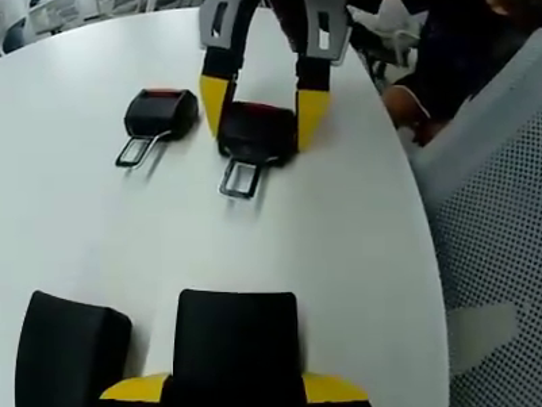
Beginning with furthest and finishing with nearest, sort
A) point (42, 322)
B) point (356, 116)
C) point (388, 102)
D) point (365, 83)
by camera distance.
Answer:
point (388, 102), point (365, 83), point (356, 116), point (42, 322)

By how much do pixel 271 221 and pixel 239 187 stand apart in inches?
1.27

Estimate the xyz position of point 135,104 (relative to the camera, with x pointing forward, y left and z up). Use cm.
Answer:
(21.0, 10.9, 8.6)

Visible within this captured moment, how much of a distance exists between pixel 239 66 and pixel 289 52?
0.188 meters

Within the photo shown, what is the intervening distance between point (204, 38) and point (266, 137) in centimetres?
8.6

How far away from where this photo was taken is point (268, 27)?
1.348 feet

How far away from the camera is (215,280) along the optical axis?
0.493 ft

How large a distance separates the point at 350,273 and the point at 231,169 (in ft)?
0.339

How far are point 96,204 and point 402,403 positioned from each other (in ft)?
0.754

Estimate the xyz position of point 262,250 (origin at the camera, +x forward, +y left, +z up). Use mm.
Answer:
(165, 5, -27)

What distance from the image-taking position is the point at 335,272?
0.530 ft

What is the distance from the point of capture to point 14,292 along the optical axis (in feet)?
0.403

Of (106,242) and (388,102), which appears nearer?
(106,242)

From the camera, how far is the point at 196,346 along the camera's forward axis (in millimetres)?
96

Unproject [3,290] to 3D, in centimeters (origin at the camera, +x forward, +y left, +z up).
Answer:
(12.2, 17.7, -5.3)

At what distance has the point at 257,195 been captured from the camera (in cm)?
18.9

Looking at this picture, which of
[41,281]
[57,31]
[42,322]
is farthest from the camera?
[57,31]

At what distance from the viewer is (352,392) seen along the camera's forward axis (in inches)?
3.18

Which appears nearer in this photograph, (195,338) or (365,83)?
(195,338)

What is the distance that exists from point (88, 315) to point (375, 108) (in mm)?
299

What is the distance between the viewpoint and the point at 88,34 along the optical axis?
1.390 feet

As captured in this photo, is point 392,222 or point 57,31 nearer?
point 392,222

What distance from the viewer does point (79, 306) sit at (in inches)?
4.06
